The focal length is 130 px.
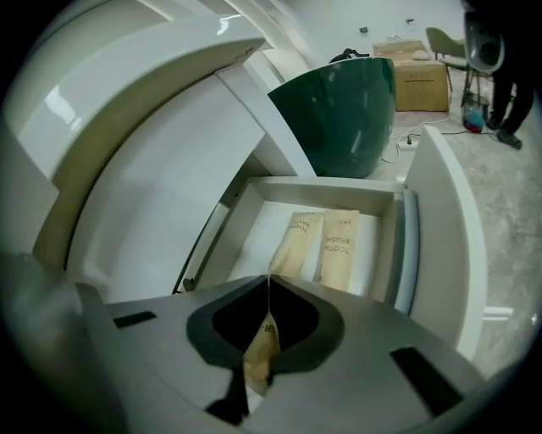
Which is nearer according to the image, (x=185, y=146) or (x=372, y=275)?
(x=185, y=146)

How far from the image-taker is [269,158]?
18.3 cm

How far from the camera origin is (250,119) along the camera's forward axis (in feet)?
0.414

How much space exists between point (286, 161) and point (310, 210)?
86 mm

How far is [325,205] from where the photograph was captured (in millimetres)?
186

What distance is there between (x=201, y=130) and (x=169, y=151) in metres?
0.034

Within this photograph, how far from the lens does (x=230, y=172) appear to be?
0.393 feet

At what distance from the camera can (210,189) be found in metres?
0.107

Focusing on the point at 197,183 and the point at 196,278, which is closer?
the point at 197,183

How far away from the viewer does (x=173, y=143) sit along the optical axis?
76 millimetres

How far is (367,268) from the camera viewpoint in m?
0.124

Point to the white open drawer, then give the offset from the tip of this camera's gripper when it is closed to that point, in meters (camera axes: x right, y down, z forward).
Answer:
(254,197), offset (-0.026, -0.086, 0.131)

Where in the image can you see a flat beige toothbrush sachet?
(260, 343)

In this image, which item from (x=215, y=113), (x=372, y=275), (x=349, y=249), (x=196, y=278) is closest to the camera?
(x=215, y=113)

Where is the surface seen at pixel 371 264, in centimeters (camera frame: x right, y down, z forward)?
(11.7, 5.9, 12.3)

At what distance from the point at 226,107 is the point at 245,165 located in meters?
0.118

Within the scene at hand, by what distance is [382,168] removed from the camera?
646 mm

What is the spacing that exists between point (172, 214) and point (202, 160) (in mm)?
51

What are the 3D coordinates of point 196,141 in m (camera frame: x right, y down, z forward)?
(-0.063, -0.062, 0.090)
